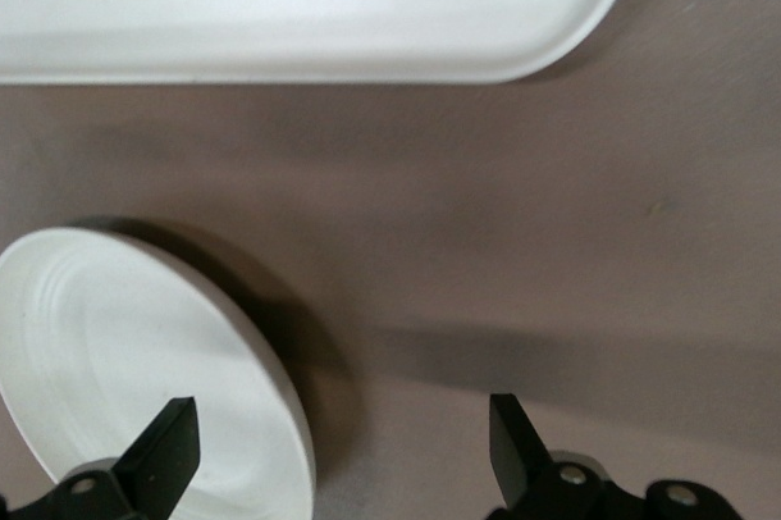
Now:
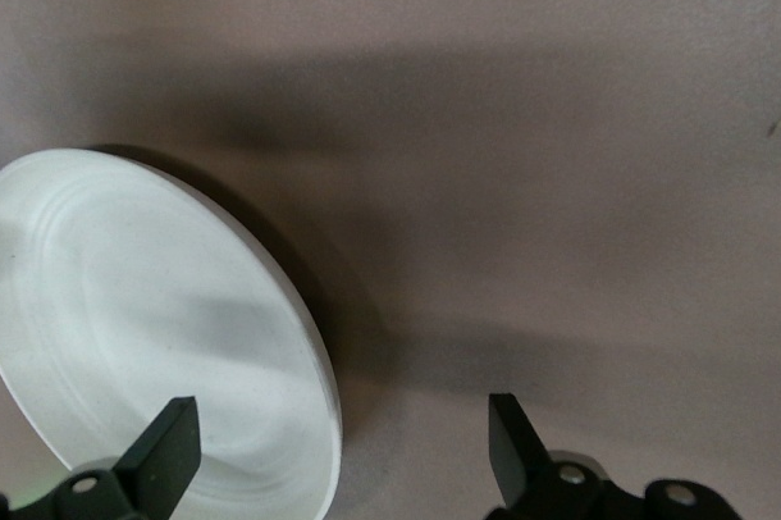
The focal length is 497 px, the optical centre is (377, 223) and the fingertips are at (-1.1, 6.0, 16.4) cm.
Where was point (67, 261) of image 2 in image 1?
[72, 316]
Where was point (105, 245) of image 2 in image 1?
[104, 301]
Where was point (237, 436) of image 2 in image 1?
[228, 473]
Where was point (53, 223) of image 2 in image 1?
[58, 285]
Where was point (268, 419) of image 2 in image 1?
[252, 460]
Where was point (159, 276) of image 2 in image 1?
[148, 323]
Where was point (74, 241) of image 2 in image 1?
[78, 298]
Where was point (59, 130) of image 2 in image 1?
[62, 202]
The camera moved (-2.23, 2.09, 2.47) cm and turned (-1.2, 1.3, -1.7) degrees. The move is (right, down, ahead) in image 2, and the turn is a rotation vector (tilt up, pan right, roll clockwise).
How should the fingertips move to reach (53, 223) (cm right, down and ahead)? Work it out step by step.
Match in image 1: (58, 285)
Lens distortion: small
Without the rotation = (58, 285) rotated by (1.2, -1.3, 1.7) degrees = (41, 266)
Parallax in y = 266 - 223 = 43 px
Pixels from centre = 266 - 223 = 43 px
Depth = (focal length * move down - pixels from centre * move ahead) / parallax = (497 * 2.09 - 43 * 2.47) / 43 = (1038.73 - 106.21) / 43 = 932.52 / 43 = 21.7 cm
Right of the camera: about -14.3 cm
Down from the camera: about 0.0 cm
From the fingertips = (right, down, depth) - fingertips = (-14.3, 0.0, 21.7) - (-1.1, 6.0, 16.4) = (-13.2, -6.0, 5.3) cm
Between the fingers? no
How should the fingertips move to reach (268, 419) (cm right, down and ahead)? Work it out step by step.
Match in image 1: (252, 460)
Lens distortion: small
Without the rotation = (252, 460) rotated by (1.2, -1.3, 1.7) degrees = (234, 445)
Parallax in x = 234 - 268 = -34 px
Pixels from centre = 234 - 377 = -143 px
Depth = (focal length * move right - pixels from centre * move ahead) / parallax = (497 * (-2.23) - (-143) * 2.47) / (-34) = (-1108.31 - (-353.21)) / (-34) = -755.1 / (-34) = 22.2 cm
Right of the camera = (x - centre x) * depth / focal length = (268 - 377) * 22.2 / 497 = -4.9 cm
Down from the camera = (y - centre y) * depth / focal length = (419 - 223) * 22.2 / 497 = 8.8 cm
From the fingertips = (right, down, depth) - fingertips = (-4.9, 8.8, 22.2) - (-1.1, 6.0, 16.4) = (-3.8, 2.8, 5.8) cm
Between the fingers? no
